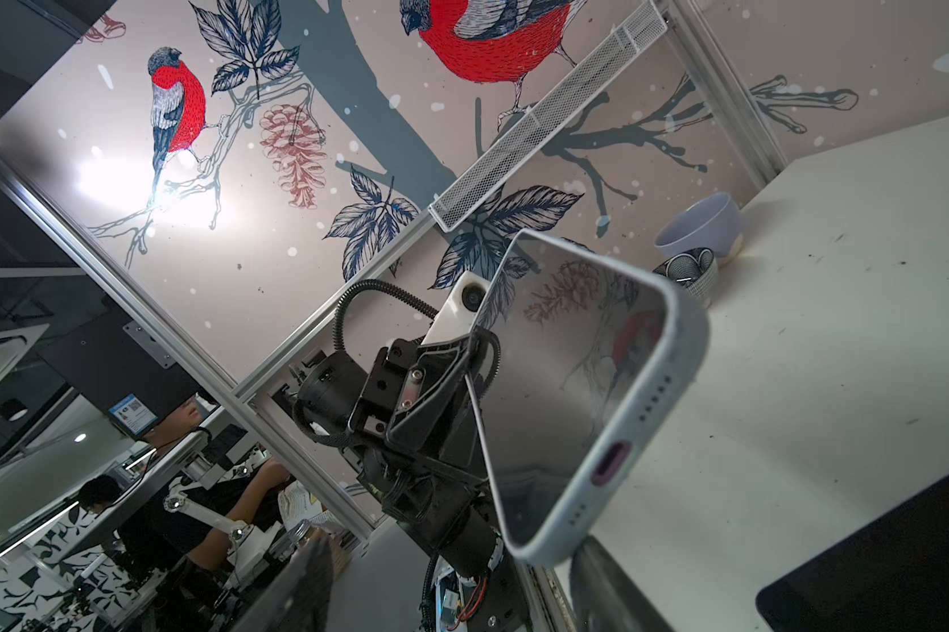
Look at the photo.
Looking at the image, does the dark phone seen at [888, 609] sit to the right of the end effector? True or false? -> True
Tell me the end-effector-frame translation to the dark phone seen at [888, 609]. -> Right: 0.242 meters, down: 0.134 meters, forward: 0.060 meters
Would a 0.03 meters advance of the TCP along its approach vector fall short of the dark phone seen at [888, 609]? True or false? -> True
